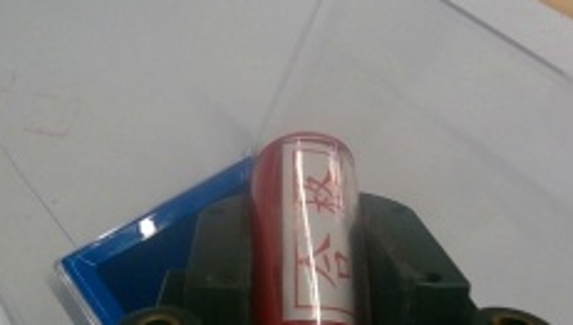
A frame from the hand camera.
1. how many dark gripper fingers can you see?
two fingers
2. Is the gap between the camera and the red cylindrical stamp at (306, 254) smaller than 40 millimeters?
no
3. Where along the depth axis is the point at (432, 276), counting from the camera?
approximately 76 millimeters
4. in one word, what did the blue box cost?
unknown
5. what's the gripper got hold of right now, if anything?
it's holding a red cylinder with a clear cover and a white label with red chinese characters.
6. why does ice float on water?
ice is less dense than liquid water, so it floats.
